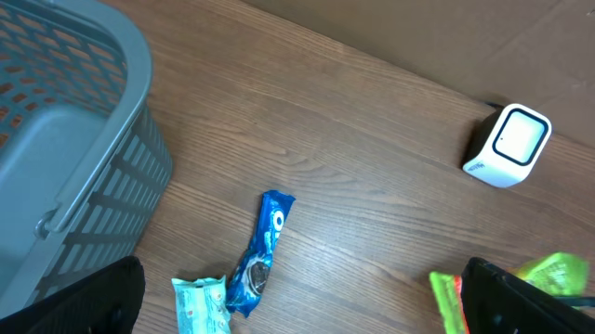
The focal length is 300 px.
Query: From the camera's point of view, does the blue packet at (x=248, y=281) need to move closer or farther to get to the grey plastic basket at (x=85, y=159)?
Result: closer
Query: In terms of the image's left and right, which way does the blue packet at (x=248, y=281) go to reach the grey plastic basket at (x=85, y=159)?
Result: left
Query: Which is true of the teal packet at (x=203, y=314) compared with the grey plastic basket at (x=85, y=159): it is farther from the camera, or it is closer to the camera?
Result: farther
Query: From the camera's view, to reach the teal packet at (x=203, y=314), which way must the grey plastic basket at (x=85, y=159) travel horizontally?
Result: right
